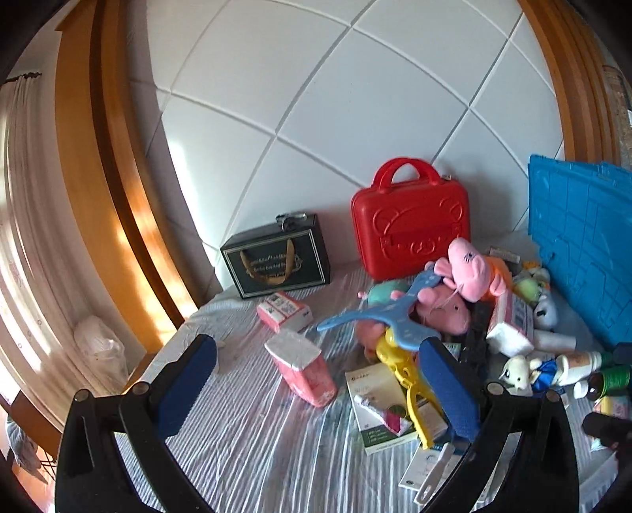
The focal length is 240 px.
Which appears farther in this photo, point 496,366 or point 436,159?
point 436,159

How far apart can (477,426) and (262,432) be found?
37.4 centimetres

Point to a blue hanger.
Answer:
[379,311]

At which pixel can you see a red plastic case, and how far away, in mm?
(410,217), 510 mm

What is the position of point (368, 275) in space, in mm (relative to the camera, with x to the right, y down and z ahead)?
(148, 23, 664)

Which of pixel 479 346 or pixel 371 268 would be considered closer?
pixel 479 346

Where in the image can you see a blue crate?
[581,245]

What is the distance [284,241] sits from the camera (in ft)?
2.051

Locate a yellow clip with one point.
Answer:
(402, 374)

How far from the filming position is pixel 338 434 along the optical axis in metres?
0.296

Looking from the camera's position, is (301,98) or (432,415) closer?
(432,415)

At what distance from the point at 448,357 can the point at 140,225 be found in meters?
0.856

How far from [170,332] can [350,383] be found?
766mm

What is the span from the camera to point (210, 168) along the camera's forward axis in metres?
0.655

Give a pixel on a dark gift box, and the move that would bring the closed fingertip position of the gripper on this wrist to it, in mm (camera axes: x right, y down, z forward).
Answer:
[276,257], offset (-104, -61, 517)

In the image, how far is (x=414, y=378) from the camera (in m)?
0.302

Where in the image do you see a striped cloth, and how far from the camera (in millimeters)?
[245,425], 337 millimeters

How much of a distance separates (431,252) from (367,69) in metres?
0.532

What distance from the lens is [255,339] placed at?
54.3cm

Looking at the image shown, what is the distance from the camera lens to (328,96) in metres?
0.544

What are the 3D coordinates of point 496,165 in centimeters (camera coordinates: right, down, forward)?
(58.5, -32.9, 56.9)

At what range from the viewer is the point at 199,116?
1.889ft

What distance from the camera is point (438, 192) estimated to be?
484 mm
